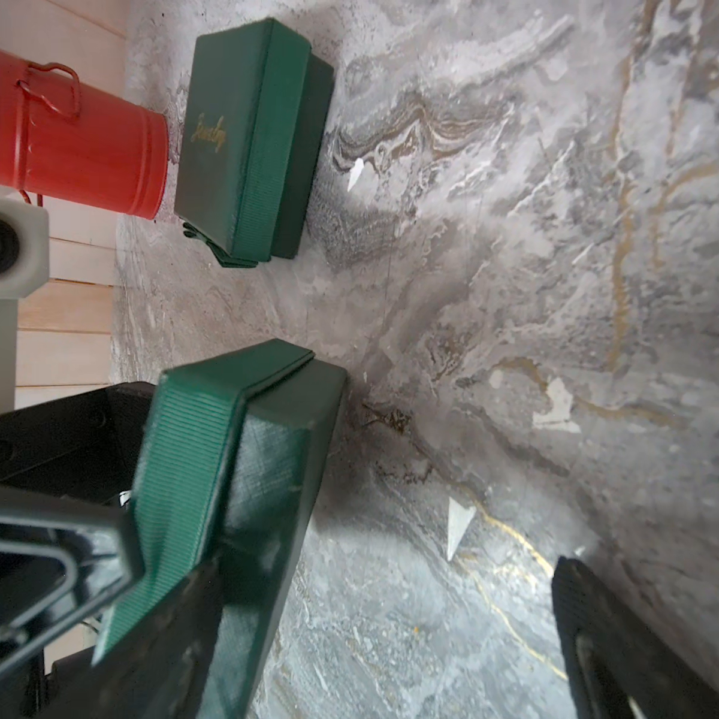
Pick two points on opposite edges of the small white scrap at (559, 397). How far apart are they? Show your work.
Physical size ≈ 1.3 cm
Edge pixels: (556, 429), (561, 379)
Apparent size = √((561 − 556)² + (429 − 379)²) = 50 px
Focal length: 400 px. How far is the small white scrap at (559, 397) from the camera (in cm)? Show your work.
Depth = focal length × physical size / apparent size = 400 × 1.3 / 50 = 10.4 cm
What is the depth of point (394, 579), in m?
0.15
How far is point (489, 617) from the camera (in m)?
0.12
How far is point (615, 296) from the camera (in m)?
0.10
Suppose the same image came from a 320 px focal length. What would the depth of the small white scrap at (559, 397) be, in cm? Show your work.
Depth = focal length × physical size / apparent size = 320 × 1.3 / 50 = 8.3 cm
